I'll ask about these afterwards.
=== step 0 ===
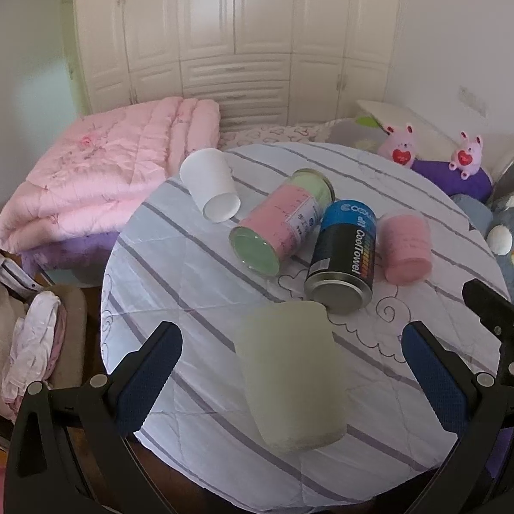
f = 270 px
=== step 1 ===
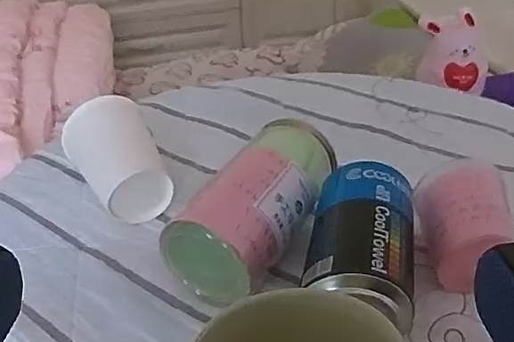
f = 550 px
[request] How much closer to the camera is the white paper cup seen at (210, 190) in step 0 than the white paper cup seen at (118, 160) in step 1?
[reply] 75 millimetres
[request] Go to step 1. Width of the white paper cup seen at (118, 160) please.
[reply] ~59 millimetres
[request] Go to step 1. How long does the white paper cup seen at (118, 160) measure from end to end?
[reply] ~104 millimetres
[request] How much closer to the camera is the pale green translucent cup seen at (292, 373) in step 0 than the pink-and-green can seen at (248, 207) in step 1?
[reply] 158 millimetres
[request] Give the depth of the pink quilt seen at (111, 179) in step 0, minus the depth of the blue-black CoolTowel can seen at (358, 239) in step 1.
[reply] 403 millimetres
